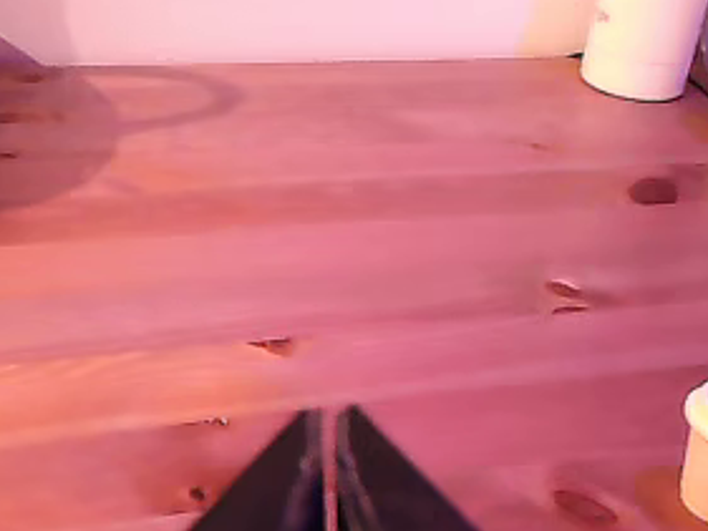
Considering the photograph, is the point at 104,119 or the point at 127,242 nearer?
the point at 127,242

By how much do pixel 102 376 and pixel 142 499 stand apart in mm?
69

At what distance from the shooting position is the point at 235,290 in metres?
0.496

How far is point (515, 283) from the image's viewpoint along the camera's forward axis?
531mm

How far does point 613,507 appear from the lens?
40.9 cm

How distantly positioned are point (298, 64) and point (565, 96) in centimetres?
17.4

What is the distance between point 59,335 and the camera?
44.9 centimetres

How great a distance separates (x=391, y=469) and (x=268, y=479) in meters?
0.012

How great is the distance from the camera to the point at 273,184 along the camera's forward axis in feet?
1.931

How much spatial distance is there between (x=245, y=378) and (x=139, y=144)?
0.214 meters

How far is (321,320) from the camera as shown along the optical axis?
48.3cm

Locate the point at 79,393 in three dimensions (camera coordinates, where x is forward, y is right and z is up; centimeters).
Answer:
(42.0, -10.1, -4.8)

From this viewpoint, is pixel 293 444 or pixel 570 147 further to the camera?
pixel 570 147

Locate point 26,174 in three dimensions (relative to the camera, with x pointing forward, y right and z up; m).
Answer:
(0.562, -0.164, 0.045)

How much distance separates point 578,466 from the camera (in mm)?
423

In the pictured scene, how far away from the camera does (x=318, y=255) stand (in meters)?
0.531

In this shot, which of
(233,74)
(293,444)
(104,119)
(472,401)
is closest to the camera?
(293,444)

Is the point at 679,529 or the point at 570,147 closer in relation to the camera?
the point at 679,529

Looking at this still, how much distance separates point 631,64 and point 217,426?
434 mm

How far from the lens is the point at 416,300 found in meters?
0.507

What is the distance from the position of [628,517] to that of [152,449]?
164mm

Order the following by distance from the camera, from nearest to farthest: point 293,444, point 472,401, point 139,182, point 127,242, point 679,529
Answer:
point 293,444
point 679,529
point 472,401
point 127,242
point 139,182

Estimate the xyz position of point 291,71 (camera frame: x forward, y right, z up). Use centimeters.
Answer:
(72.9, -4.0, 12.5)
